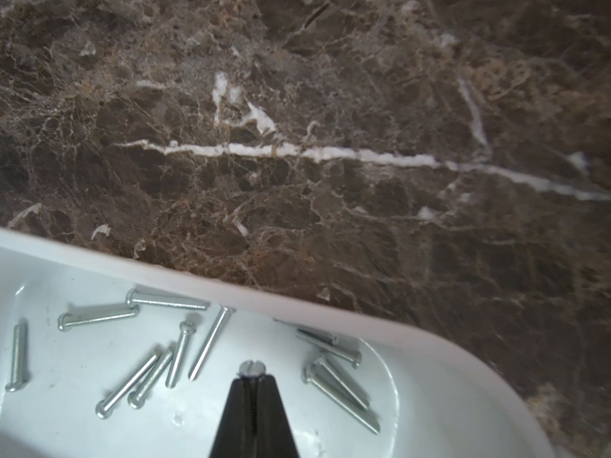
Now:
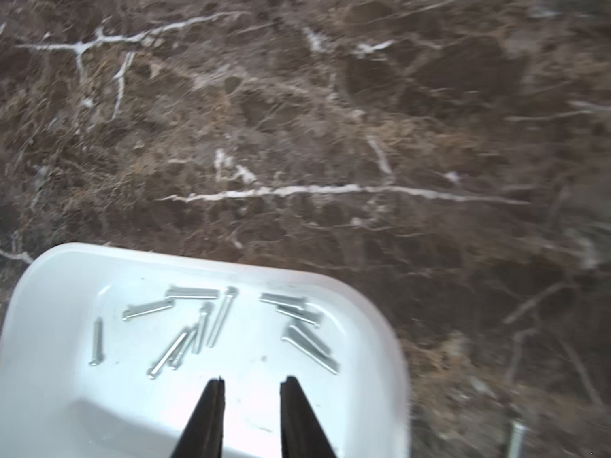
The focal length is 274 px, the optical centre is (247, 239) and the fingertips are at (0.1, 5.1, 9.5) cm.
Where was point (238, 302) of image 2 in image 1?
[238, 318]
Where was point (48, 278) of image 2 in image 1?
out of view
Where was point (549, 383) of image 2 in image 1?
out of view
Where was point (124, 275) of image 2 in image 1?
[56, 266]
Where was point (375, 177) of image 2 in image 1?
[462, 148]
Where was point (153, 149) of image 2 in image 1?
[112, 60]
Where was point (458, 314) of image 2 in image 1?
[554, 361]
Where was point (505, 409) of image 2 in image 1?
out of view
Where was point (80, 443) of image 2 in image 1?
out of view
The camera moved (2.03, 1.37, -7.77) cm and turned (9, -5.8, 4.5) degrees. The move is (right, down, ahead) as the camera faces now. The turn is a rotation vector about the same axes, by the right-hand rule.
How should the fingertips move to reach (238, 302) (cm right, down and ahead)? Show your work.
Match in image 1: (238, 318)
Lens distortion: small
Corrected for the turn = (238, 318) rotated by (-9, 5.8, -4.5) degrees = (275, 367)
Shift in y = 367 - 302 = 65 px
Pixels from centre = 367 - 239 = 128 px
Depth = (focal length · move down - pixels from centre · move ahead) / shift = (274 · 1.37 - 128 · (-7.77)) / 65 = (375.38 - (-994.56)) / 65 = 1369.94 / 65 = 21.1 cm
Right of the camera ≈ -0.6 cm
Down from the camera ≈ 4.5 cm
Offset = (right, down, depth) - fingertips = (-0.6, 4.5, 21.1) - (0.1, 5.1, 9.5) = (-0.7, -0.6, 11.6) cm
Between the fingers? no
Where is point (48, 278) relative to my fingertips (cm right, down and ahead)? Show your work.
Match in image 1: out of view, so can't triangulate
Depth by eye ≈ 19.5 cm
Right of the camera ≈ -14.2 cm
Down from the camera ≈ 2.6 cm
Offset = (right, down, depth) - fingertips = (-14.2, 2.6, 19.5) - (0.1, 5.1, 9.5) = (-14.3, -2.5, 10.0) cm
Between the fingers? no
